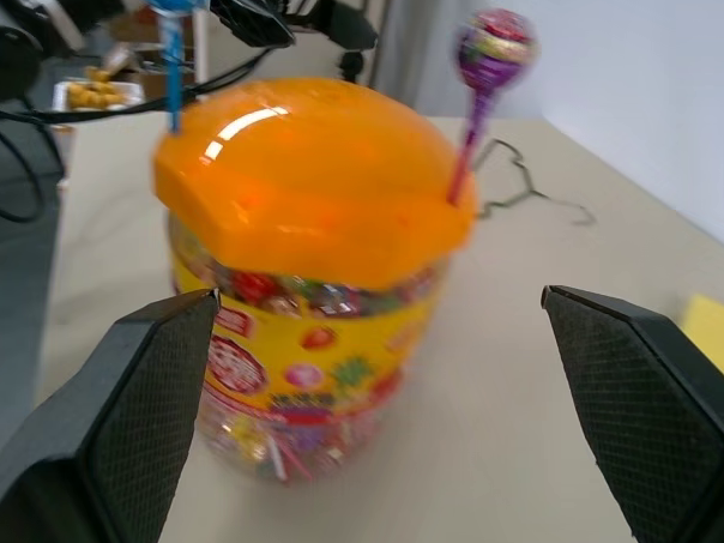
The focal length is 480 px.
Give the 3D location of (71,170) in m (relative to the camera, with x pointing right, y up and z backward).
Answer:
(-0.326, 0.113, -0.522)

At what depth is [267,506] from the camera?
289mm

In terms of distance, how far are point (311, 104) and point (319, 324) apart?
3.81 inches

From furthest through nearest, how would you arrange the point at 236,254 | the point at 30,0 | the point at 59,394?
the point at 30,0 > the point at 236,254 > the point at 59,394

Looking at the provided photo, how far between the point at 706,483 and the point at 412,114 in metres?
0.209

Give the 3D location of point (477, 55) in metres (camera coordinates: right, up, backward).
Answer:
(0.039, 0.074, -0.161)

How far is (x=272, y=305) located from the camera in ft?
0.641

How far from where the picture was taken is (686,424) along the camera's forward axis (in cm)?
6.1

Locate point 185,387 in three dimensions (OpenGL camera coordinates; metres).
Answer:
(-0.031, -0.020, -0.082)

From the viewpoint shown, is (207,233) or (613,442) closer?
(613,442)

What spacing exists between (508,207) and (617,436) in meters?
0.561

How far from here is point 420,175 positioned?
0.202 metres

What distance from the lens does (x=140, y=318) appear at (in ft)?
0.250

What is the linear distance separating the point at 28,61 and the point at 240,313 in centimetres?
24.5

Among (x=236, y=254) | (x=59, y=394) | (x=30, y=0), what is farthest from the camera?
(x=30, y=0)

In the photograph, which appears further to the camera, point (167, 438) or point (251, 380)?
point (251, 380)

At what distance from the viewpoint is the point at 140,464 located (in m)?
0.065

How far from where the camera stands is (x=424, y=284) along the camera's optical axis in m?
0.213

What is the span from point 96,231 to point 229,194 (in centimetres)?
34.8

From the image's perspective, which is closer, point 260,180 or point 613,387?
point 613,387

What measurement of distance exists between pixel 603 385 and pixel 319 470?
251 millimetres

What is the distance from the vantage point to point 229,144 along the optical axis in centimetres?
18.8

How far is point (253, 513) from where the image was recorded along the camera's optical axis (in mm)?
285
